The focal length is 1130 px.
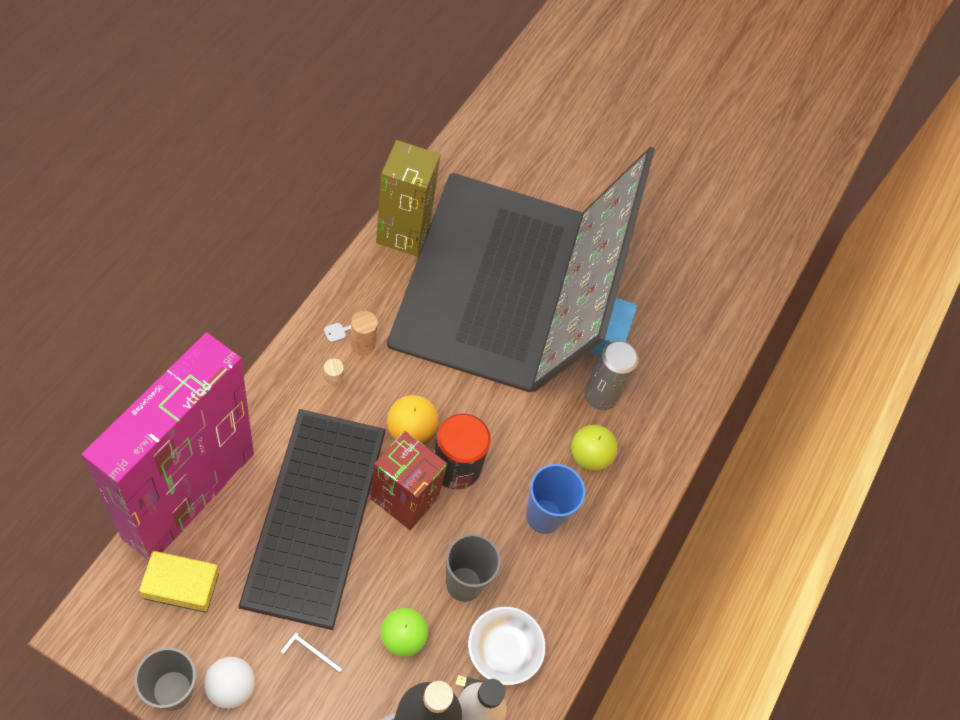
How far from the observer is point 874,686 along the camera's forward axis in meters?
2.354

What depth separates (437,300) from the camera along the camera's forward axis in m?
1.762

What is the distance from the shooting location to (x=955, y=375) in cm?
274.1

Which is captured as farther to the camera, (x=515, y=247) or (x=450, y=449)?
(x=515, y=247)

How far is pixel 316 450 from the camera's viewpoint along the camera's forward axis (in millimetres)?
1615

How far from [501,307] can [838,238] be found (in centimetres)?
144.8

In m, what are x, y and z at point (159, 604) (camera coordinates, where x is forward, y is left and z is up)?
(1.503, 0.428, -0.326)

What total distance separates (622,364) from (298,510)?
501mm

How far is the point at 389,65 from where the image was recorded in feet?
9.747

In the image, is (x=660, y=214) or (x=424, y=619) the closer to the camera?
(x=424, y=619)

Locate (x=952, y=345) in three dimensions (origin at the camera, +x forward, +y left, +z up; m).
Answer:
(2.781, -1.167, 0.036)

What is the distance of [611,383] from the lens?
163.6cm

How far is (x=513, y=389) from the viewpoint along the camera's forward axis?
171.9 cm

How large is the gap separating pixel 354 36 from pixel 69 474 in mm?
1383

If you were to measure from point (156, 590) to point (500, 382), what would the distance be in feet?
1.904

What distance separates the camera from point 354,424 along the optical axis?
1.644 metres

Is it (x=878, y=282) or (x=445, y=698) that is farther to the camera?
(x=878, y=282)
